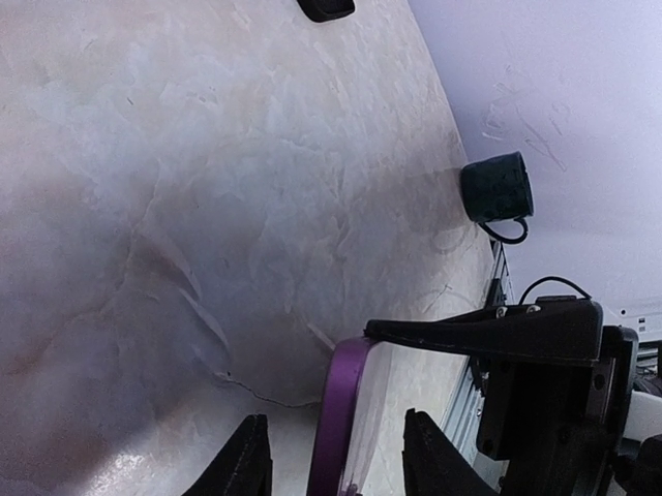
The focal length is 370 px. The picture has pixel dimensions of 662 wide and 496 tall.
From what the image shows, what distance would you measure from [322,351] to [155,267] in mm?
104

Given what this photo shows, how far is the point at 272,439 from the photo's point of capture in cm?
15.5

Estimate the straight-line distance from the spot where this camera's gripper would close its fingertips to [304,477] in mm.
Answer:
101

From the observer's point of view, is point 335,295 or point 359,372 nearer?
point 359,372

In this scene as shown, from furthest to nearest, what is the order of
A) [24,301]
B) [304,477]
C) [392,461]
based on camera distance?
[392,461] → [304,477] → [24,301]

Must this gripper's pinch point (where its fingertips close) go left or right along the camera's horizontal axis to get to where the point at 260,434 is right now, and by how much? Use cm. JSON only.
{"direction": "left", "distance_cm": 2.0}

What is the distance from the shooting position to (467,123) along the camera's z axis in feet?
1.869

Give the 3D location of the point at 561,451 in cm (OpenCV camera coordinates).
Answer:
(8.8, 7.8, 10.7)

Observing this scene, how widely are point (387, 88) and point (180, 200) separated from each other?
253 millimetres

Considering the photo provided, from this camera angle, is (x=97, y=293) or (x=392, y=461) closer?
(x=97, y=293)

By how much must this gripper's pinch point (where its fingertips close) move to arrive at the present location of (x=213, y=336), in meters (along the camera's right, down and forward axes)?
(-0.050, -0.015, 0.047)

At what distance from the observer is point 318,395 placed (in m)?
0.185

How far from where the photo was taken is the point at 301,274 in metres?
0.190

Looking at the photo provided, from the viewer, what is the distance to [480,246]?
0.500 meters

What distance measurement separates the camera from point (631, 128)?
42.4 centimetres

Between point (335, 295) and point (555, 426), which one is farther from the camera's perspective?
point (335, 295)

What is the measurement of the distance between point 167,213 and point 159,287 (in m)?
0.029

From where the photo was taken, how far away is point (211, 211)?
0.490 feet

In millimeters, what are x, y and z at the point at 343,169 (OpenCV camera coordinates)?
(8, -52, 237)

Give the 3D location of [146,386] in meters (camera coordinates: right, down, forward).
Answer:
(-0.067, 0.050, 0.113)

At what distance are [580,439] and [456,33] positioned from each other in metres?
0.594

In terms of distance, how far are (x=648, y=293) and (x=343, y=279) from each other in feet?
2.221

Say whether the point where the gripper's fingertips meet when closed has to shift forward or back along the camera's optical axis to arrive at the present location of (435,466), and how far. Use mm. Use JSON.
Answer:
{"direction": "back", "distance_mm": 30}

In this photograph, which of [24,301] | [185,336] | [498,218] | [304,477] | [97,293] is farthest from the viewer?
[498,218]

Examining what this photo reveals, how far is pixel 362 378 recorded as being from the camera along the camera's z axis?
0.092 metres

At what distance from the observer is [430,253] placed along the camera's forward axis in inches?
13.22

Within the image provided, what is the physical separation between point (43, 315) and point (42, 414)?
0.032 m
